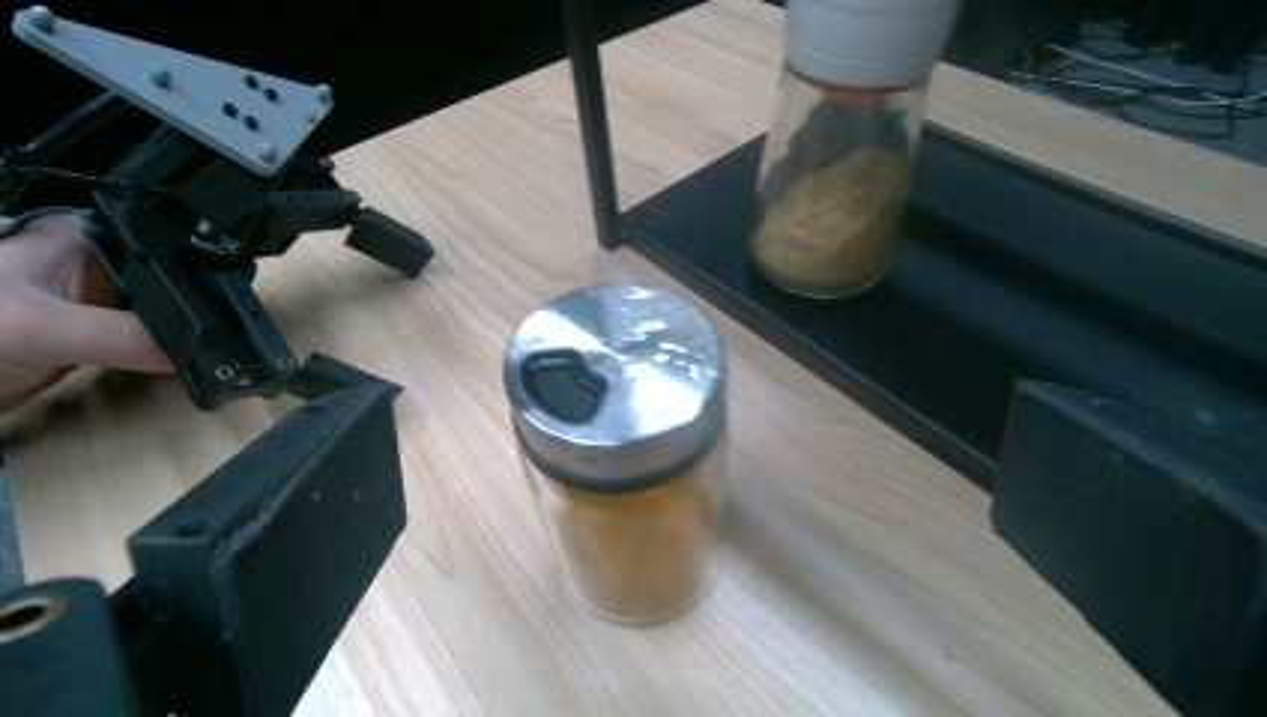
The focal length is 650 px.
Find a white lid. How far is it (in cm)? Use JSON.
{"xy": [868, 40], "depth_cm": 21.0}
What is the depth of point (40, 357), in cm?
22.4
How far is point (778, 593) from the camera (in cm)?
21.7
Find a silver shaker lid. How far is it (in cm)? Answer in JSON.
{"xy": [620, 449], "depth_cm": 13.2}
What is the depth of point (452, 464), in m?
0.256
